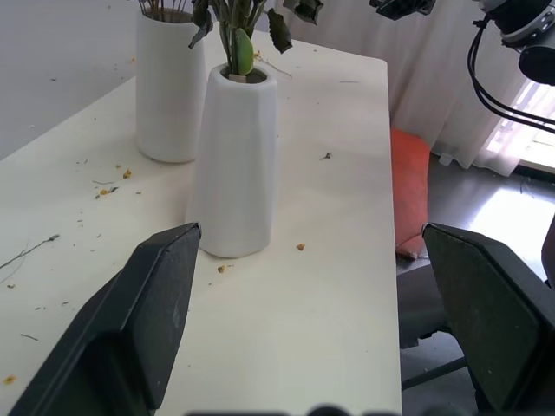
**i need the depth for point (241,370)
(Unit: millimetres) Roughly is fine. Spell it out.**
Two hundred nineteen millimetres.

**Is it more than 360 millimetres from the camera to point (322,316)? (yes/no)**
No.

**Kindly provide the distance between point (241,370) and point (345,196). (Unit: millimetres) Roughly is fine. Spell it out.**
Two hundred fourteen millimetres.

